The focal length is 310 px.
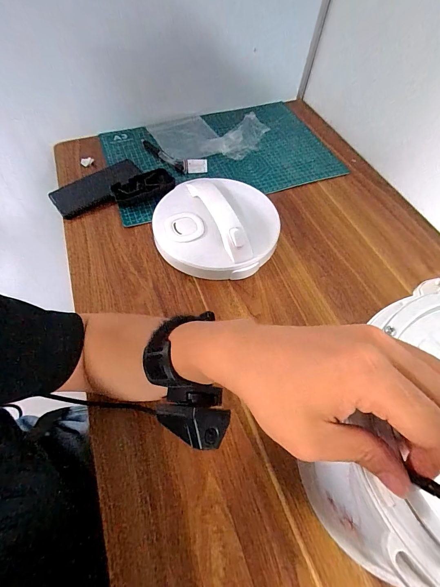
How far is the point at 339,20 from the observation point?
2.180 ft

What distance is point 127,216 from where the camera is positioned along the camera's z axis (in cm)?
52.1

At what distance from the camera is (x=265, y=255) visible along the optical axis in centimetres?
45.9

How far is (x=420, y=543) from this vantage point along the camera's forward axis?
157mm

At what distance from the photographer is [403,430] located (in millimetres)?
134

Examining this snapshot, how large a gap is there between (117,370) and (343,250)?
1.281 feet

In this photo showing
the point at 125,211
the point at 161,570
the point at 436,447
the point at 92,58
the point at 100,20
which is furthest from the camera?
the point at 92,58

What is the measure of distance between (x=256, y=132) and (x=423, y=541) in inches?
25.44

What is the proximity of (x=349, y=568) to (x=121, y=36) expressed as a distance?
906mm

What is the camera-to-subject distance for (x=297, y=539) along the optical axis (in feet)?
0.97

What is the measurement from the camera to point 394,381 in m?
0.13

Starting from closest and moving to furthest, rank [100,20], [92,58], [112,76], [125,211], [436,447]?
[436,447], [125,211], [100,20], [92,58], [112,76]

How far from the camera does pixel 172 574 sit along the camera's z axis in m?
0.28

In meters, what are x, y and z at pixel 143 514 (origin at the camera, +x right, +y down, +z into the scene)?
(-0.075, 0.218, 0.304)

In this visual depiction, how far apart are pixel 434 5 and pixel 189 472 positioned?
1.00 m

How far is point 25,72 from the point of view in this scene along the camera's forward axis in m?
0.62

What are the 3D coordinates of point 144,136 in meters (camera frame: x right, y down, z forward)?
(-0.154, -0.321, 0.630)

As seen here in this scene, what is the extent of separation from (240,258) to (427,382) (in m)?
0.32

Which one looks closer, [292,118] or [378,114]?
[292,118]

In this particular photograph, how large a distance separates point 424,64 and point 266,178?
53.6cm

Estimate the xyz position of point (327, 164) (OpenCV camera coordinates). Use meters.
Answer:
(0.214, -0.256, 0.611)

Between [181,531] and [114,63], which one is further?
[114,63]

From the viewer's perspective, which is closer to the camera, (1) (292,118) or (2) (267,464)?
(2) (267,464)
